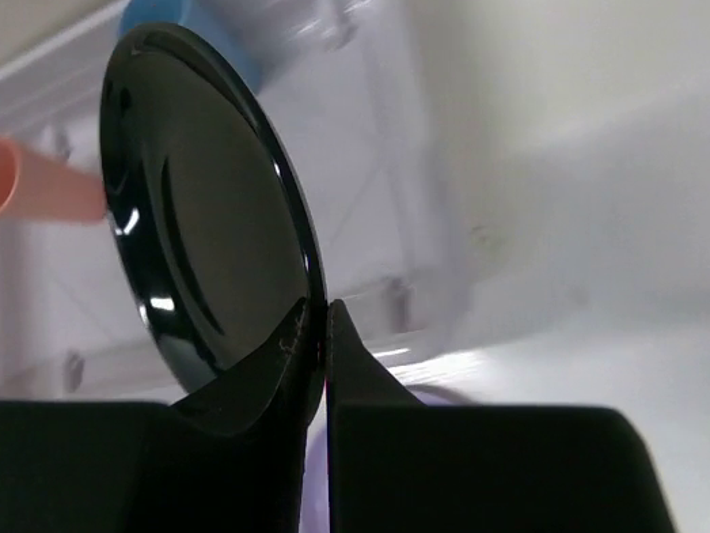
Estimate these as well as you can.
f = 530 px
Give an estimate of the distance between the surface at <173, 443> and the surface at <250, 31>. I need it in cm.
57.0 cm
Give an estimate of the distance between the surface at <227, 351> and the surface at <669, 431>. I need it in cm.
34.1 cm
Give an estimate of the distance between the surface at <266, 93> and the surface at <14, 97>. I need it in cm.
31.3 cm
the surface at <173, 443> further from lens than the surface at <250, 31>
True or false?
False
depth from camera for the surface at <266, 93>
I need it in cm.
55.3 cm
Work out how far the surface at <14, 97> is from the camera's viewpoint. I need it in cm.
60.3 cm
